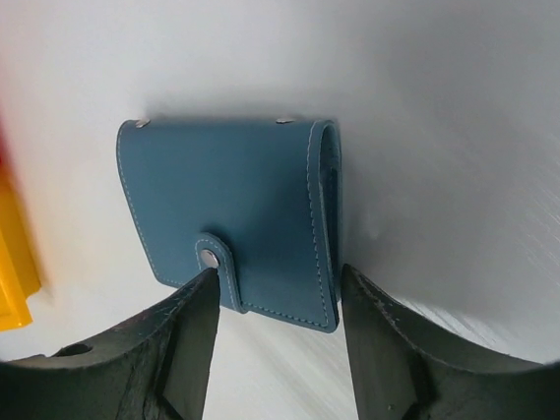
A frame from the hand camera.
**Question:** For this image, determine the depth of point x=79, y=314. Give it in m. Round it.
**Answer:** 0.33

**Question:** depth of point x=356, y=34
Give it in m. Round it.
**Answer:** 0.12

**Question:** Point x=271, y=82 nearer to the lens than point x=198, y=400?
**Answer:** No.

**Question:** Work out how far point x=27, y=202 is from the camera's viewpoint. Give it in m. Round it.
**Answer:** 0.30

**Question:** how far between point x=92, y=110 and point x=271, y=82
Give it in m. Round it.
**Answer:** 0.12

